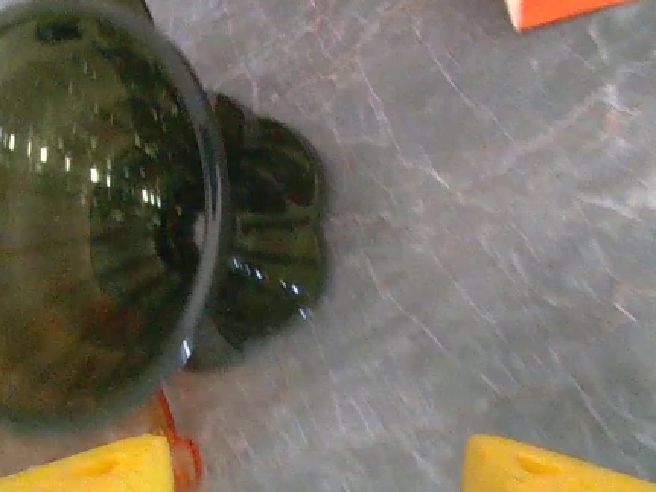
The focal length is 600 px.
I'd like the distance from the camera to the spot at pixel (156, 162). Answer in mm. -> It's roughly 186 mm from the lens.
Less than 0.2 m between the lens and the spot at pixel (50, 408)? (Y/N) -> Y
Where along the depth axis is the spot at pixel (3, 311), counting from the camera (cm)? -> The depth is 16.6 cm.
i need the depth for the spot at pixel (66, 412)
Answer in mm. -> Somewhere near 136 mm.
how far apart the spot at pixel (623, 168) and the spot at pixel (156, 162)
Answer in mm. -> It's about 139 mm.
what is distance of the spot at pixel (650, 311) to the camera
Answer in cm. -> 16.6 cm, roughly.
